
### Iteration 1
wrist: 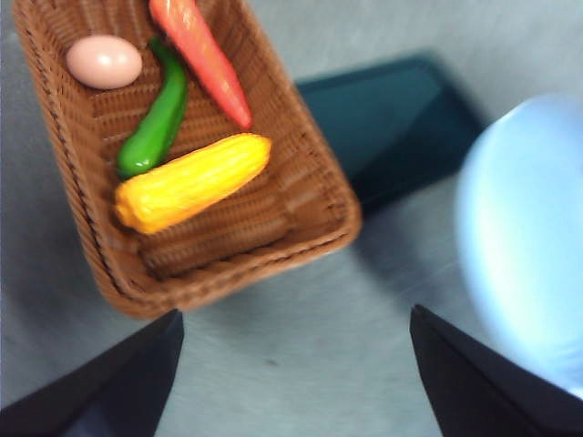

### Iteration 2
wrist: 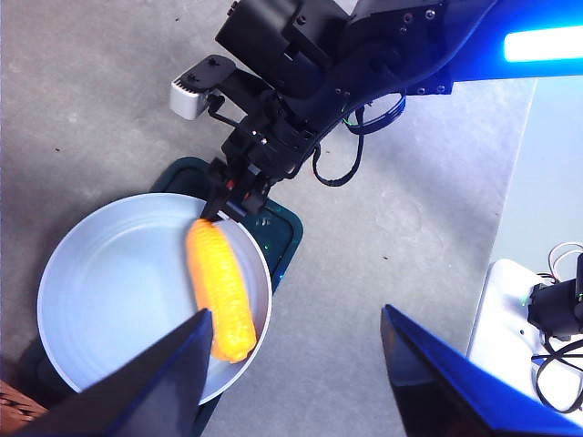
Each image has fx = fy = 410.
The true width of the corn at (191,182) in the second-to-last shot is 4.3 cm.
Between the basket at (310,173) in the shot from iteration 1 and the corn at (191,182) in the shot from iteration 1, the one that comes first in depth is the corn.
